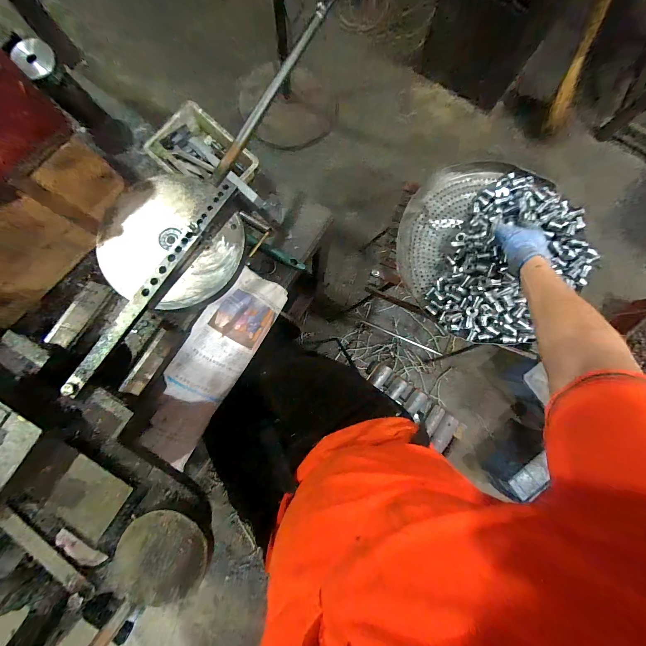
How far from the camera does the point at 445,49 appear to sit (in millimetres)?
1287

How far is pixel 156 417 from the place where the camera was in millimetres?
446

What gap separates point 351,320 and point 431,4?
1.421 metres

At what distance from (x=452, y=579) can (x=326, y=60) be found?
1682 mm

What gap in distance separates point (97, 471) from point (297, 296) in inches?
36.32

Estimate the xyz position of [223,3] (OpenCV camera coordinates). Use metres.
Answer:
(-0.497, -1.594, 1.384)

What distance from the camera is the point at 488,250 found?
21.42 inches

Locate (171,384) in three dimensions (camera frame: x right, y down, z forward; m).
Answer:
(-0.248, 0.101, 0.455)

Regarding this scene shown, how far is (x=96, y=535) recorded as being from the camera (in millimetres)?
321

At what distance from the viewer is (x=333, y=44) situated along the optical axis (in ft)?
3.942

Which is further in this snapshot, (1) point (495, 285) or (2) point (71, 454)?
(1) point (495, 285)

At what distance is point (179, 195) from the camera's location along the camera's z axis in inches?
15.15

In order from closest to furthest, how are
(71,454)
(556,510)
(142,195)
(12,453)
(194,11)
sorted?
(556,510)
(12,453)
(71,454)
(142,195)
(194,11)

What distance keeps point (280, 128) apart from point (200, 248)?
4.011 ft

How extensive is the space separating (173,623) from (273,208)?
5.182 ft

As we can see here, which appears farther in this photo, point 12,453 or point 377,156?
point 377,156

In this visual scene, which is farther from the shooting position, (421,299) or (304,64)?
(304,64)

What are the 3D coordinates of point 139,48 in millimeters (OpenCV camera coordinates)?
(-835, -1248, 1261)

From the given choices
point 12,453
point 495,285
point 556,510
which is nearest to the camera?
point 556,510

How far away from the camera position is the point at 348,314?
1230 mm

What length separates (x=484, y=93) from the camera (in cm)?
132.5

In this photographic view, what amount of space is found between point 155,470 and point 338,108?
157.0cm

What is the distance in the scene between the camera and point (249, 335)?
1.620 feet
